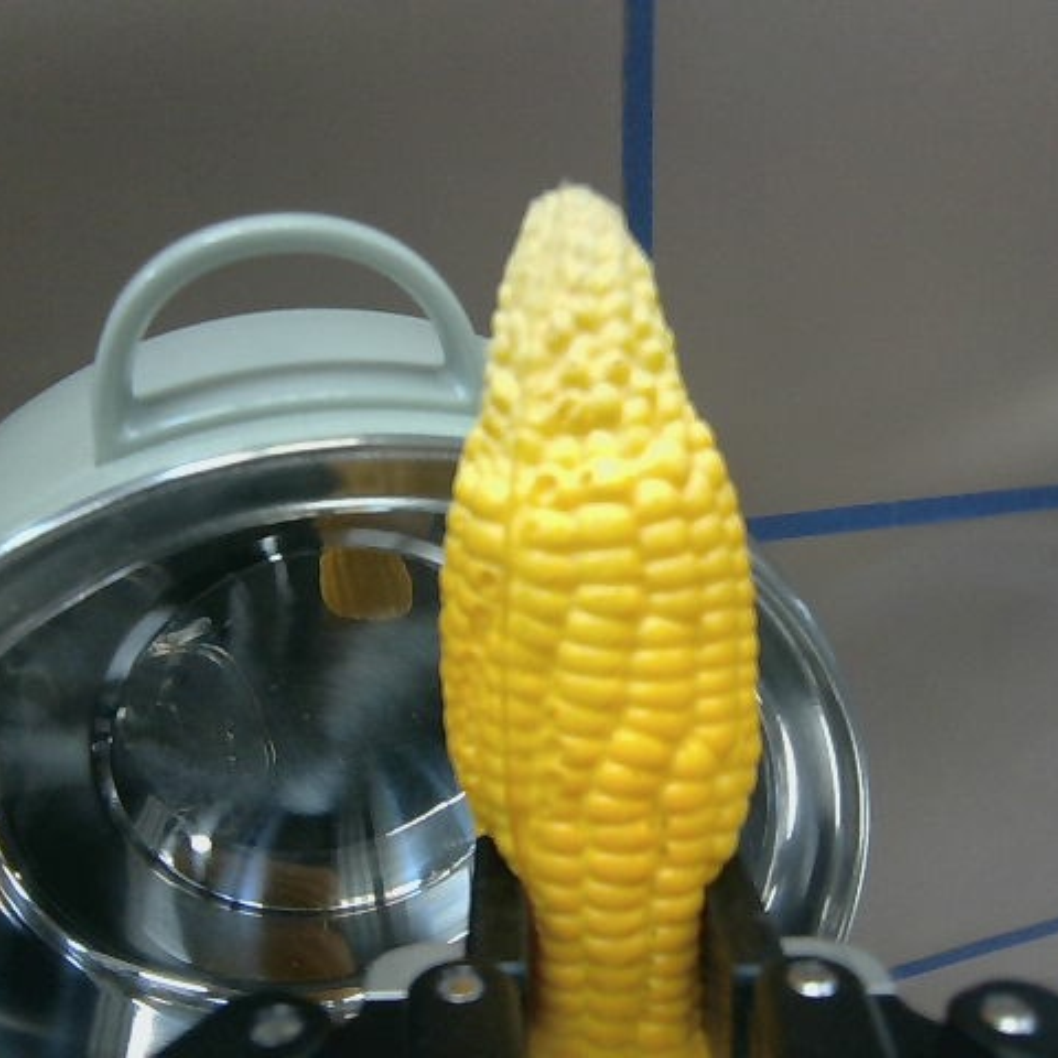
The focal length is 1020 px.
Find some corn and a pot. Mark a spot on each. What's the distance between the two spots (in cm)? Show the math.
Corn: at (598, 640), depth ≈ 12.5 cm
Pot: at (133, 783), depth ≈ 30.2 cm
Gap across the image ≈ 14.0 cm
Depth gap = 30.2 - 12.5 = 17.7 cm
Total distance = √(gap across the image² + depth gap²) = √(14.0² + 17.7²) = 22.6 cm
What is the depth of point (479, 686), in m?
0.136
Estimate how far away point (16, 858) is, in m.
0.278
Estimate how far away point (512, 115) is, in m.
0.298
